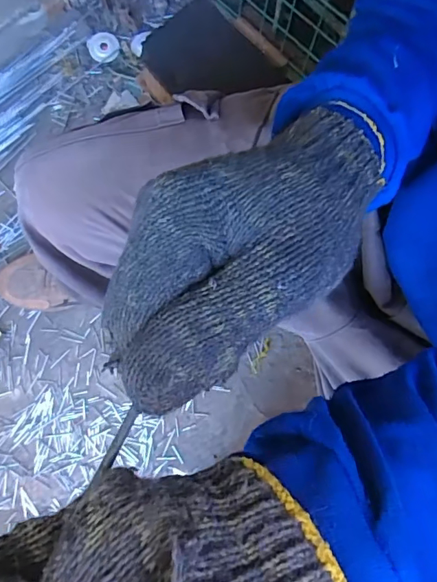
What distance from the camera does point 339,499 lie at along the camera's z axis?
0.459 feet

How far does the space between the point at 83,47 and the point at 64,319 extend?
544 millimetres

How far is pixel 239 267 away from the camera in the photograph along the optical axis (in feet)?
0.525

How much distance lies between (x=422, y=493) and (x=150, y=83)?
581 mm

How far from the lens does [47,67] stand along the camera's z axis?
0.907m

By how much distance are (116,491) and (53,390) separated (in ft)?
2.561

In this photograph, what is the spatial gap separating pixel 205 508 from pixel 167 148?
1.014 feet

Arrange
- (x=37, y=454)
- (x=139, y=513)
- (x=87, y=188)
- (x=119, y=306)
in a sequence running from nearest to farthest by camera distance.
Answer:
(x=139, y=513) → (x=119, y=306) → (x=87, y=188) → (x=37, y=454)

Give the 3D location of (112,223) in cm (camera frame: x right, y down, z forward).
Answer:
(-8.7, -5.6, 38.0)

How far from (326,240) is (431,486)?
0.091 m

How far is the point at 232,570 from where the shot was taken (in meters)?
0.110

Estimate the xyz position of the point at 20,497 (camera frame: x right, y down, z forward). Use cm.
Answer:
(-34.5, 36.0, 81.6)

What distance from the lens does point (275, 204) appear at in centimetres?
16.5

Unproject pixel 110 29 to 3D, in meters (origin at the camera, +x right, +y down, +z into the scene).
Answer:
(-0.217, -0.529, 0.921)

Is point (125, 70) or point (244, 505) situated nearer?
point (244, 505)

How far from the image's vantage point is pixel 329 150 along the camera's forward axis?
19.2cm

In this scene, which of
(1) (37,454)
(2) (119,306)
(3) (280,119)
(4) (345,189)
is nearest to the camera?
(2) (119,306)

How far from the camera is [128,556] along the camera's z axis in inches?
4.24

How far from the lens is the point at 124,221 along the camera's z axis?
0.381 meters

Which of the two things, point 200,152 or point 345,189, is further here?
point 200,152

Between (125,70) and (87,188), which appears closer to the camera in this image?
(87,188)

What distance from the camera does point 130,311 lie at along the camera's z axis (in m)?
0.158

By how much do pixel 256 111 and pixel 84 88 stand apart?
0.632m
